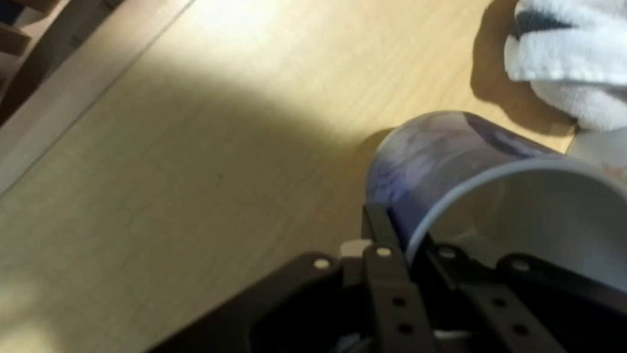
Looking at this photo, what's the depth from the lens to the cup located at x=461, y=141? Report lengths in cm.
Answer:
16.0cm
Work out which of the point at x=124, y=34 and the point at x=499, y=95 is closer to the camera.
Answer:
The point at x=124, y=34
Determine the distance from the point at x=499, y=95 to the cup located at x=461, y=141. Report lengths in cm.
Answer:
14.1cm
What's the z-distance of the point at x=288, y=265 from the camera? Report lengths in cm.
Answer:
12.0cm
